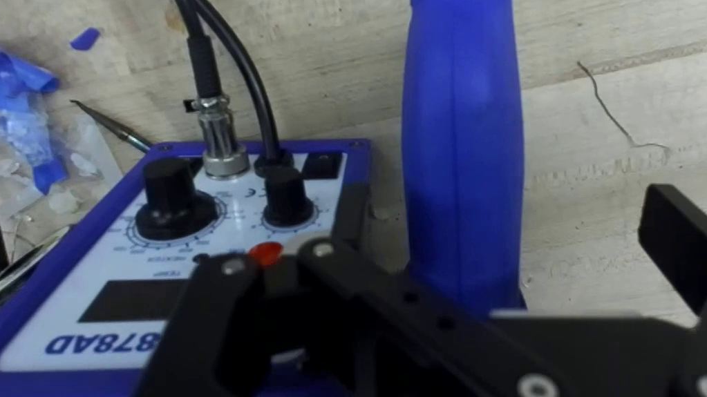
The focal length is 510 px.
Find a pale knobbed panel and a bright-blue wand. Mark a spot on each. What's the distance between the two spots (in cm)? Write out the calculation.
Pale knobbed panel: at (236, 204), depth ≈ 19.0 cm
Bright-blue wand: at (461, 121), depth ≈ 13.7 cm
Gap across the image ≈ 8.4 cm
Depth gap = 19.0 - 13.7 = 5.3 cm
Total distance = sqrt(gap across the image^2 + depth gap^2) = sqrt(8.4^2 + 5.3^2) = 9.9 cm
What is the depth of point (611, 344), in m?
0.090
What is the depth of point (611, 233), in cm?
26.8
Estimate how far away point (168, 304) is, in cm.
14.6
